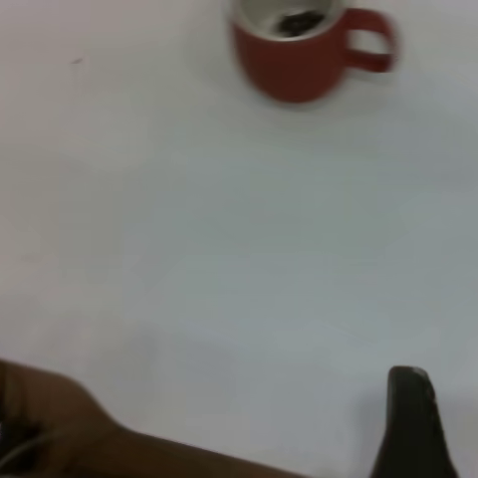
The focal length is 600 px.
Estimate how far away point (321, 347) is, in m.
0.446
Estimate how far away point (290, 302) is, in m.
0.455
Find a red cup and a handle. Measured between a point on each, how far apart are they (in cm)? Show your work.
Red cup: pixel (297, 69), depth ~ 43.3 cm
Handle: pixel (360, 19), depth ~ 44.1 cm
Offset across the image ~ 6.0 cm
Depth offset = 44.1 - 43.3 = 0.8 cm
Straight-line distance = sqrt(offset across the image**2 + depth offset**2) = sqrt(6.0**2 + 0.8**2) = 6.1 cm
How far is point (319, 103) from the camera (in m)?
0.493
